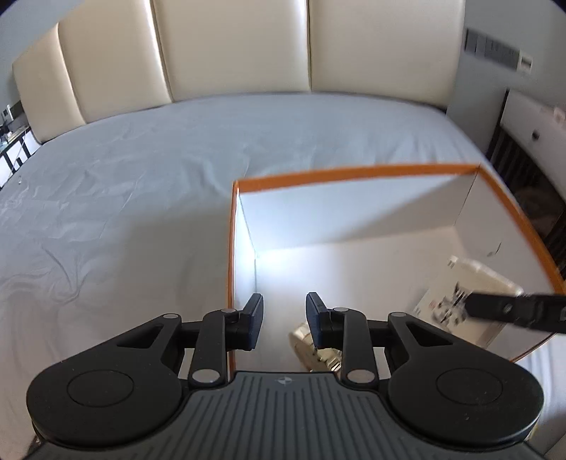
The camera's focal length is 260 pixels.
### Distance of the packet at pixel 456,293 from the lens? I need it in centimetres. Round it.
16 centimetres

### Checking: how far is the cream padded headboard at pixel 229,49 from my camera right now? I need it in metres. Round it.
0.61 metres

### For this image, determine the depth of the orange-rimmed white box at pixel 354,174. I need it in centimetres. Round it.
24 centimetres

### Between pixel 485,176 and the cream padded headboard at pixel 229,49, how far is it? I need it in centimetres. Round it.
71 centimetres

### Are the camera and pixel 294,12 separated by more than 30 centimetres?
yes

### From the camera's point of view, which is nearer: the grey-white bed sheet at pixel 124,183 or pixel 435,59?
the grey-white bed sheet at pixel 124,183

